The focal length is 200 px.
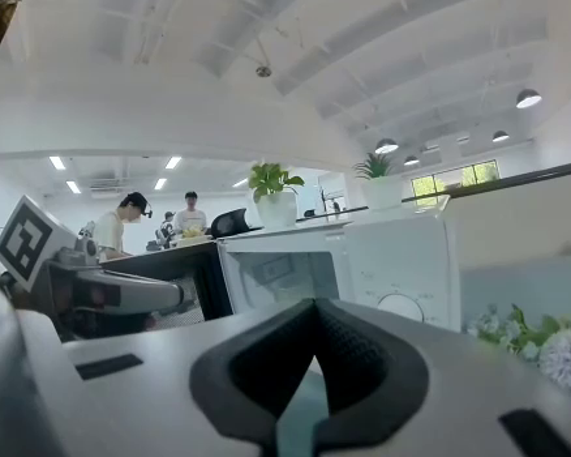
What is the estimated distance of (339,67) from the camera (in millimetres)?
2707

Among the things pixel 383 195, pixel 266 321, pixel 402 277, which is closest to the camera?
pixel 266 321

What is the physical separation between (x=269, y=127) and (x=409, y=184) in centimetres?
416.9

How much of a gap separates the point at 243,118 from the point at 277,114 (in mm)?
791

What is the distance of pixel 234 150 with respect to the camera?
292.2 centimetres

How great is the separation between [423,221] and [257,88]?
4032 millimetres

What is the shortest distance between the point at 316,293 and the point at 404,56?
4.017 metres

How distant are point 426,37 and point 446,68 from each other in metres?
0.853

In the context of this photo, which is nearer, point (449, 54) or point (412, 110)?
point (449, 54)

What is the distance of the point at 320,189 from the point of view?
17.315ft

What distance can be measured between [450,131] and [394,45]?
9.947ft

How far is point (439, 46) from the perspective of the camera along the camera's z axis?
1769mm

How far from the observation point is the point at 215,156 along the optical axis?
2816 millimetres

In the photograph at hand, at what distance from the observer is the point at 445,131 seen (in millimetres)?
3669

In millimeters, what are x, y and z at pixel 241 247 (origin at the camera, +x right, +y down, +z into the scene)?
(-83, 36, 376)

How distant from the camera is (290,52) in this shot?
2.347 metres

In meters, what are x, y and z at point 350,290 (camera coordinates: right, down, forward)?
(0.071, 0.072, 0.212)

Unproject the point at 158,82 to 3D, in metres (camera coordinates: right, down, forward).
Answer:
(-1.857, -1.916, 2.115)

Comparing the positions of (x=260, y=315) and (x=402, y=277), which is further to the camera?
(x=402, y=277)

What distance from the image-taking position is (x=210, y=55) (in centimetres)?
223.5

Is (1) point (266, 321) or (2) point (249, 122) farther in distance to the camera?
(2) point (249, 122)

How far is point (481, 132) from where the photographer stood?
311.0 cm

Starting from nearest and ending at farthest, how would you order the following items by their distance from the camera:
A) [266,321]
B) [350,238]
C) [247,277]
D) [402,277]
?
[266,321], [402,277], [350,238], [247,277]
